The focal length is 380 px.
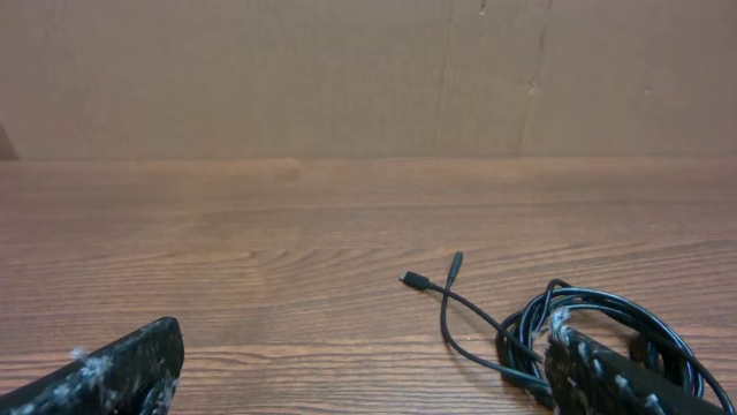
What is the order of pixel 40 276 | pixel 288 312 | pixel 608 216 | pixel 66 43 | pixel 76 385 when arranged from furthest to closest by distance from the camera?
pixel 66 43 > pixel 608 216 > pixel 40 276 > pixel 288 312 > pixel 76 385

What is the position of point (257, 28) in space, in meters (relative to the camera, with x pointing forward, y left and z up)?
(0.512, 0.156, 0.248)

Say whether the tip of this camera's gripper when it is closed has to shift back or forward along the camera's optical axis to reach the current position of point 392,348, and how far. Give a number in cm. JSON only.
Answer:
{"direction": "forward", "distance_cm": 19.8}

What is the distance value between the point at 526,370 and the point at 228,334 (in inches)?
9.06

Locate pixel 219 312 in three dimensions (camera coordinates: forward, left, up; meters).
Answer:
(0.321, 0.130, -0.090)

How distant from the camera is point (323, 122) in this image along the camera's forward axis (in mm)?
584

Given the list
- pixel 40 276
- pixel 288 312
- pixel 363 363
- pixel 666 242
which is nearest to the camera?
pixel 363 363

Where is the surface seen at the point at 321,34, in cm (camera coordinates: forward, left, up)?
(52.2, 6.8, 24.5)

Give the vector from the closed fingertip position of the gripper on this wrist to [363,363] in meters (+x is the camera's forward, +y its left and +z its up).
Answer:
(0.185, 0.004, -0.083)

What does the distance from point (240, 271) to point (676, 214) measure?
21.07 inches

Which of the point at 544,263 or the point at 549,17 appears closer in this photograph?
the point at 544,263

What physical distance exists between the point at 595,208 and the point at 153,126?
0.64 metres

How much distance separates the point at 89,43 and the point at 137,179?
0.628 ft

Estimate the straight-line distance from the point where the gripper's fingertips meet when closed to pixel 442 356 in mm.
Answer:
215

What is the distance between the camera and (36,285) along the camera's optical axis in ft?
1.14

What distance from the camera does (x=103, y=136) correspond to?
56.8cm

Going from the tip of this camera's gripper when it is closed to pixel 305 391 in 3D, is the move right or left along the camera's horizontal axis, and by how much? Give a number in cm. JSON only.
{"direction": "left", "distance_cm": 4.4}

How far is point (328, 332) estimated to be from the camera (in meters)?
0.31

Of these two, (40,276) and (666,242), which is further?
(666,242)

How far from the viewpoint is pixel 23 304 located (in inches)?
12.79

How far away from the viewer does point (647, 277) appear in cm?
37.1

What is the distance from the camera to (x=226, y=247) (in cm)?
40.2

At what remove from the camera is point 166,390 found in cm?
8.6

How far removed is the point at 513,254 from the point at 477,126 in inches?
10.94

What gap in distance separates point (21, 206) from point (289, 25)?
0.41 metres

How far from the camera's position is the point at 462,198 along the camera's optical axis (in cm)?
50.2
